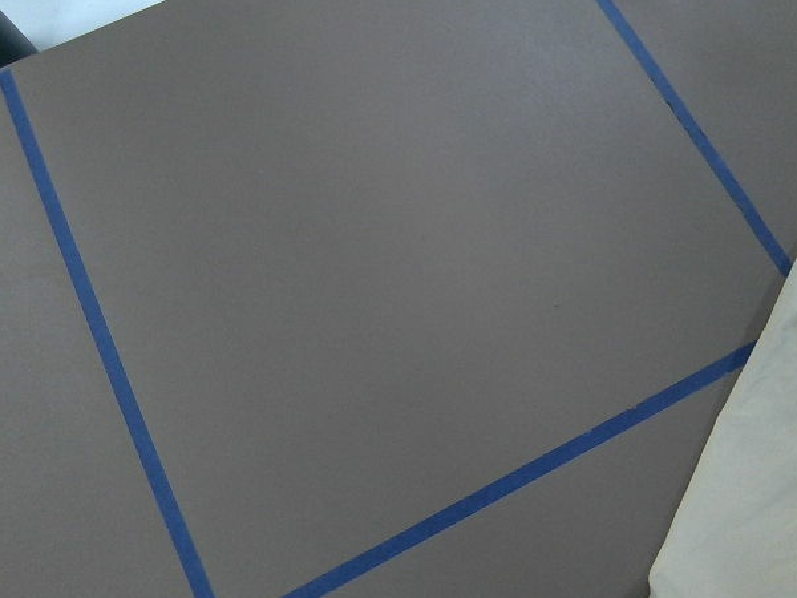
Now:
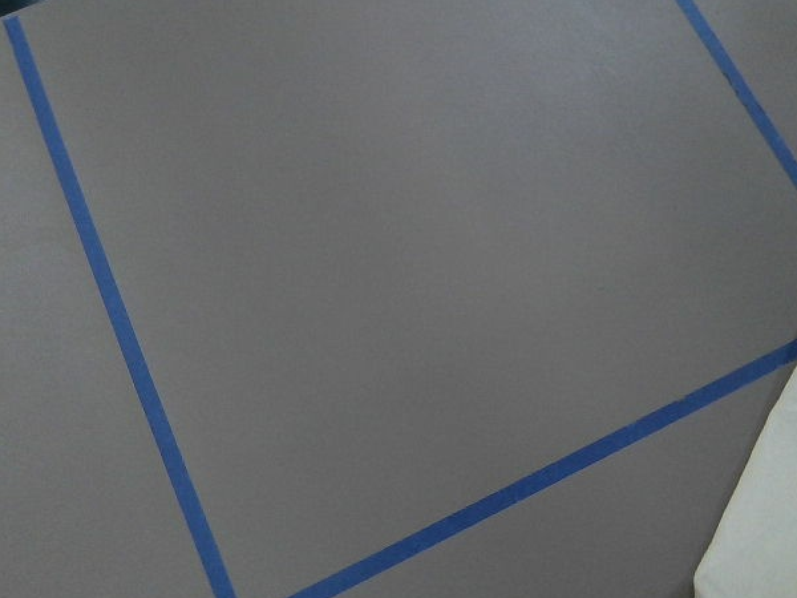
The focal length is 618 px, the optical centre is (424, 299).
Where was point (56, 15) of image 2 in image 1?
[45, 65]
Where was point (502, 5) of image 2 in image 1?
[459, 46]
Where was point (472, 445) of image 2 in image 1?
[437, 457]
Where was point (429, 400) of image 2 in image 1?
[397, 415]
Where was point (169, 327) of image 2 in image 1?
[152, 354]
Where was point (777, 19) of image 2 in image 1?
[716, 49]
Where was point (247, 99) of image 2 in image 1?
[223, 139]
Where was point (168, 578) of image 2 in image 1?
[153, 590]
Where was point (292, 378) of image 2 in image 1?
[268, 398]
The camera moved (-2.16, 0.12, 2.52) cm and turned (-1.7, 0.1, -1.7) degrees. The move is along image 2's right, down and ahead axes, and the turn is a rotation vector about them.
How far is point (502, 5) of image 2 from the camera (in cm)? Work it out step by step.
Same point in image 1: (459, 46)
Lens distortion: small
With the camera's turn undone = (459, 46) rotated by (1.7, -0.1, 1.7) degrees = (466, 26)
Shift in x = 466 − 502 = -36 px
Pixels from centre = 466 − 424 = 42 px
Depth = (focal length × move right − pixels from centre × move ahead) ÷ shift = (618 × (-2.16) − 42 × 2.52) ÷ (-36) = (-1334.88 − 105.84) ÷ (-36) = -1440.72 ÷ (-36) = 40.0 cm
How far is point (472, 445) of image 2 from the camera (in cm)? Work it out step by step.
Same point in image 1: (437, 457)
Lens distortion: small
With the camera's turn undone = (437, 457) rotated by (1.7, -0.1, 1.7) degrees = (431, 438)
Shift in x = 431 − 472 = -41 px
Pixels from centre = 431 − 424 = 7 px
Depth = (focal length × move right − pixels from centre × move ahead) ÷ shift = (618 × (-2.16) − 7 × 2.52) ÷ (-41) = (-1334.88 − 17.64) ÷ (-41) = -1352.52 ÷ (-41) = 33.0 cm
